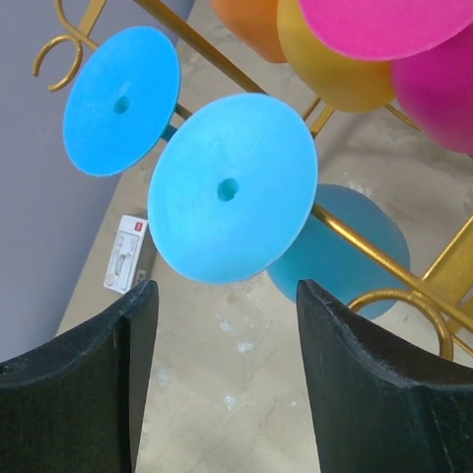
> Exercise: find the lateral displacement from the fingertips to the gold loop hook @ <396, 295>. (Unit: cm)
5.3 cm to the right
